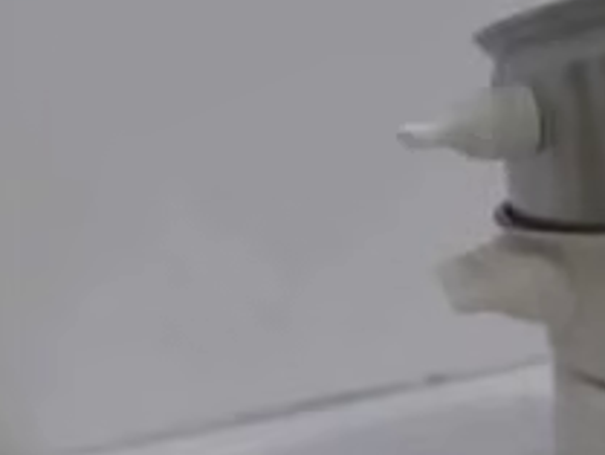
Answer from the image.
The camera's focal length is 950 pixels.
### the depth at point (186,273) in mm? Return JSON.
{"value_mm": 689}

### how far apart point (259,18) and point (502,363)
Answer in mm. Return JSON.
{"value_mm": 297}

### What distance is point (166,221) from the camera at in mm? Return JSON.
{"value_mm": 684}

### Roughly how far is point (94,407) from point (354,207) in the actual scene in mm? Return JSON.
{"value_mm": 243}

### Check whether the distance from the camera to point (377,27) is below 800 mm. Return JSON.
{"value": true}

